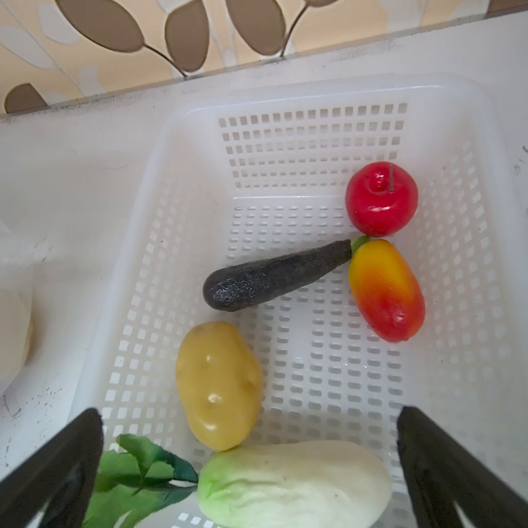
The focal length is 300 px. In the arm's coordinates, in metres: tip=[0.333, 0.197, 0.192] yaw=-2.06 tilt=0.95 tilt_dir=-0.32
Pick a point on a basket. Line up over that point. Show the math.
Basket: pixel (256, 158)
Going straight down, the gripper lands at: (295, 418)
Gap right in the picture ≈ -0.020 m
Gap up in the picture ≈ 0.222 m
Picture right, in the arm's axes = (cos(yaw), sin(yaw)) = (cos(-2.06), sin(-2.06)) = (-0.470, -0.883)
Picture up, in the arm's axes = (-sin(yaw), cos(yaw)) = (0.883, -0.470)
Move = gap right · picture right + gap up · picture up = -0.020 · (-0.470, -0.883) + 0.222 · (0.883, -0.470) = (0.205, -0.087) m
Goal = tip + move = (0.333, 0.197) + (0.205, -0.087) = (0.538, 0.110) m
Distance to move = √(0.205² + (-0.087)²) = 0.223 m
Already lined up (within 0.02 m)? 0.223 ≥ 0.02, so no
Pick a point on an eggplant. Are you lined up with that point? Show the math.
Eggplant: pixel (238, 287)
Going straight down, the gripper lands at: (295, 418)
Gap right in the picture ≈ -0.039 m
Gap up in the picture ≈ 0.098 m
Picture right, in the arm's axes = (cos(yaw), sin(yaw)) = (cos(-2.06), sin(-2.06)) = (-0.470, -0.883)
Picture up, in the arm's axes = (-sin(yaw), cos(yaw)) = (0.883, -0.470)
Move = gap right · picture right + gap up · picture up = -0.039 · (-0.470, -0.883) + 0.098 · (0.883, -0.470) = (0.105, -0.012) m
Goal = tip + move = (0.333, 0.197) + (0.105, -0.012) = (0.438, 0.185) m
Distance to move = √(0.105² + (-0.012)²) = 0.106 m
Lined up (within 0.02 m)? 0.106 ≥ 0.02, so no
